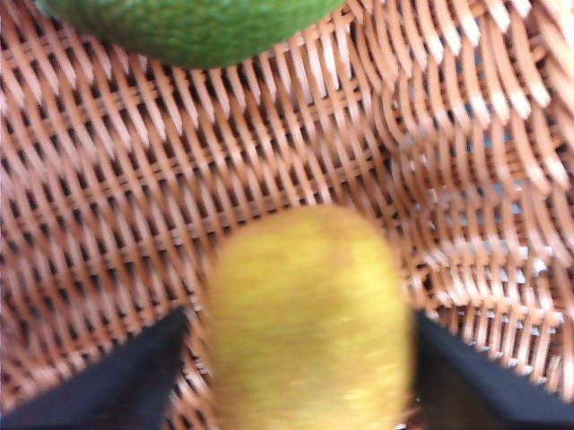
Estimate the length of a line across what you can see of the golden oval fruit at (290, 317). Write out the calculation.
True size: about 5.2 cm
Edges: (204, 317), (412, 317)
Size in the image = 412 - 204 = 208 px
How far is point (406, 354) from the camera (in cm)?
10.0
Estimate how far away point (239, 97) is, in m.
0.131
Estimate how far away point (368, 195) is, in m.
0.140
